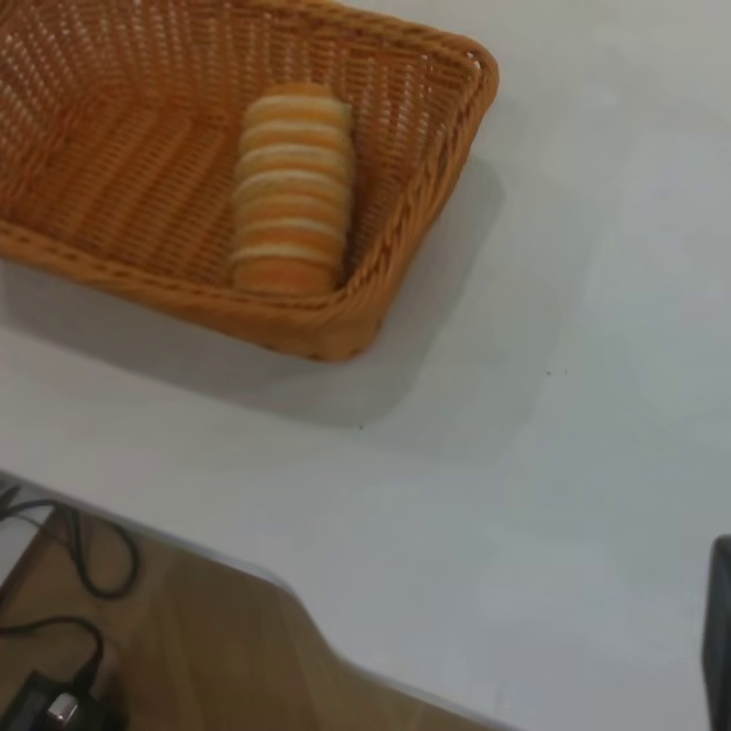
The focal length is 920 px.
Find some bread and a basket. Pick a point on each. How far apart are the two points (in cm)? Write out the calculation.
Bread: at (296, 166), depth ≈ 48.4 cm
Basket: at (127, 95), depth ≈ 57.1 cm
Difference in the image plane ≈ 13.5 cm
Depth difference = 57.1 − 48.4 = 8.7 cm
Distance = √(difference in the image plane² + depth difference²) = √(13.5² + 8.7²) = 16.1 cm
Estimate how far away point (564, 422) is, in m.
0.474
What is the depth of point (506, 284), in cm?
51.9
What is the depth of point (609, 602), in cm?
42.6
